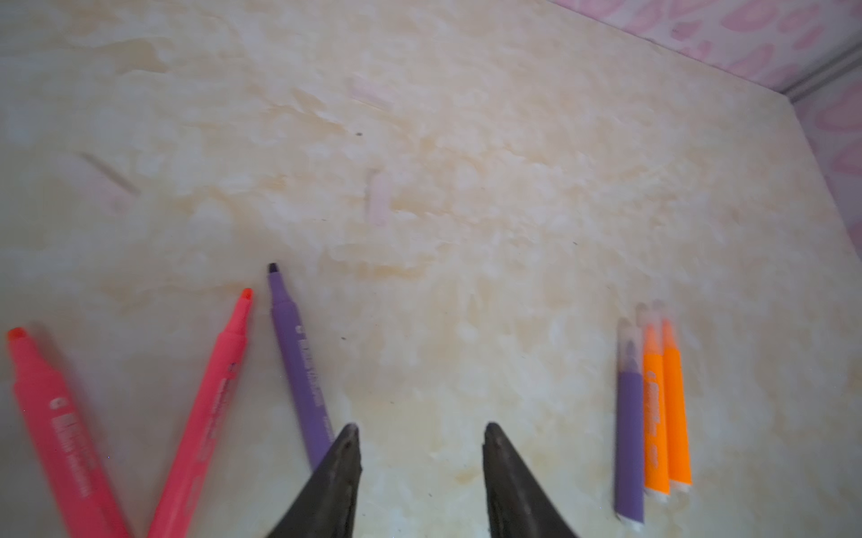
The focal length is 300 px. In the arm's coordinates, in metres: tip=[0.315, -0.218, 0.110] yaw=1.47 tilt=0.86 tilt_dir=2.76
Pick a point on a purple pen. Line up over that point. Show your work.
Purple pen: at (294, 348)
Where the gripper would land: (366, 415)
Offset right in the picture: about -0.044 m
Offset up in the picture: about 0.035 m
Picture right, in the arm's axes = (cos(yaw), sin(yaw)) = (cos(1.47), sin(1.47)) = (0.101, 0.995)
Picture up, in the arm's axes = (-sin(yaw), cos(yaw)) = (-0.995, 0.101)
Move = offset right * picture right + offset up * picture up = -0.044 * (0.101, 0.995) + 0.035 * (-0.995, 0.101) = (-0.039, -0.040) m
Goal = tip + move = (0.315, -0.218) + (-0.039, -0.040) = (0.276, -0.258) m
Distance to move = sqrt((-0.039)^2 + (-0.040)^2) = 0.056 m
Lined up already (within 0.02 m)? 0.056 >= 0.02, so no
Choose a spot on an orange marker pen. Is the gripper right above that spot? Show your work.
Orange marker pen: at (184, 484)
Where the gripper would land: (366, 415)
Offset right in the picture: about -0.086 m
Offset up in the picture: about -0.025 m
Picture right, in the arm's axes = (cos(yaw), sin(yaw)) = (cos(1.47), sin(1.47)) = (0.101, 0.995)
Picture up, in the arm's axes = (-sin(yaw), cos(yaw)) = (-0.995, 0.101)
Move = offset right * picture right + offset up * picture up = -0.086 * (0.101, 0.995) + (-0.025) * (-0.995, 0.101) = (0.016, -0.088) m
Goal = tip + move = (0.315, -0.218) + (0.016, -0.088) = (0.331, -0.306) m
Distance to move = sqrt(0.016^2 + (-0.088)^2) = 0.089 m
Lined up (within 0.02 m)? 0.089 >= 0.02, so no
